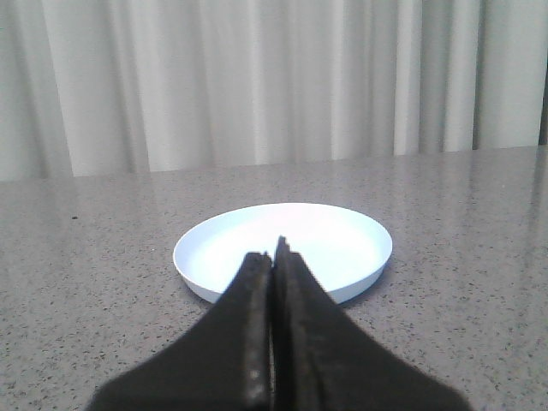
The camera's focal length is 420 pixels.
What's the camera depth reading for the spot at [514, 67]? I need it in centimeters. Just the number. 69.9
what is distance of the spot at [2, 211] to the camera
I need it in centimeters. Just the number. 57.1
Depth reading at the spot at [374, 151]? I need it in centimeters. Just the number. 73.7
Need to know the nearer one: the spot at [534, 239] or the spot at [166, 26]. spot at [534, 239]
